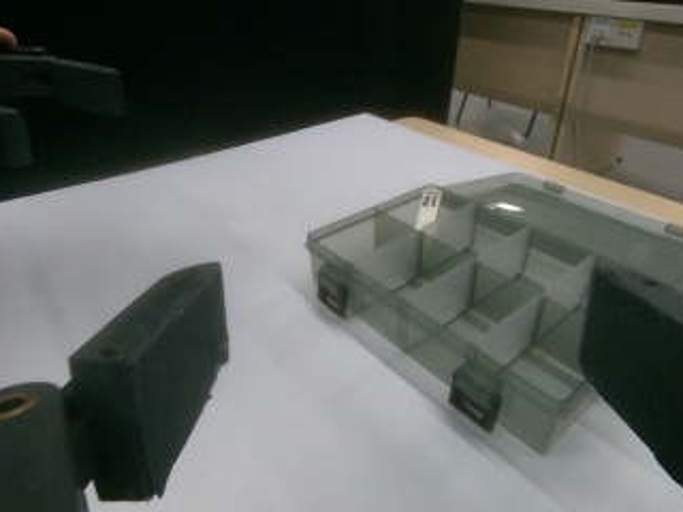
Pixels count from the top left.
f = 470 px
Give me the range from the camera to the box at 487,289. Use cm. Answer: 29.0 centimetres
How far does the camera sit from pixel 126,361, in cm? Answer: 6.2 centimetres
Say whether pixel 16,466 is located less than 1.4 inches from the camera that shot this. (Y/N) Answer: N
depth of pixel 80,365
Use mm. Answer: 62 millimetres
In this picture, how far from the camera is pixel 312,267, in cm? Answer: 33.6 centimetres
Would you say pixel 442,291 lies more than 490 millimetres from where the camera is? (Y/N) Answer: N
